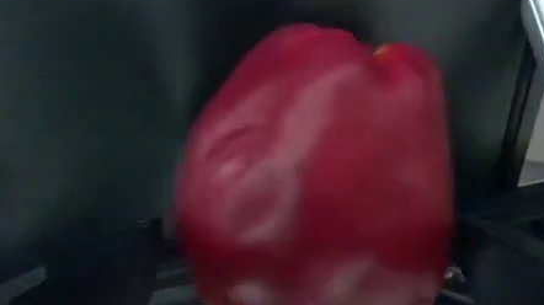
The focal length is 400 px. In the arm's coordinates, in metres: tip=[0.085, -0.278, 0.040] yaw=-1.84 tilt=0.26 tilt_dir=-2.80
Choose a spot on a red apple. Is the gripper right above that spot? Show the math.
Red apple: pixel (319, 193)
Where the gripper would land: (313, 236)
Gap right in the image ≈ -0.002 m
Gap up in the image ≈ 0.021 m
Image right, in the arm's axes = (cos(yaw), sin(yaw)) = (cos(-1.84), sin(-1.84)) = (-0.266, -0.964)
Image up, in the arm's axes = (-sin(yaw), cos(yaw)) = (0.964, -0.266)
Move = gap right · image right + gap up · image up = -0.002 · (-0.266, -0.964) + 0.021 · (0.964, -0.266) = (0.021, -0.004) m
Target = tip + move = (0.085, -0.278) + (0.021, -0.004) = (0.106, -0.282) m
Length of the move = √(0.021² + (-0.004)²) = 0.021 m
Lined up (within 0.02 m)? 0.021 ≥ 0.02, so no
